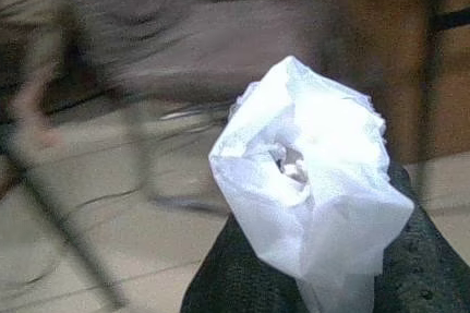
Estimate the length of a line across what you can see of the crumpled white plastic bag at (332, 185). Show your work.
Physical span ≈ 2.8 cm
Opposite edges: (253, 248), (385, 144)
Span in pixels = √((385 - 253)² + (248 - 144)²) = 168 px
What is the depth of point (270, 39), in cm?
89.2
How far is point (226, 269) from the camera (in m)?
0.064
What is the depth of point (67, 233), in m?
0.780
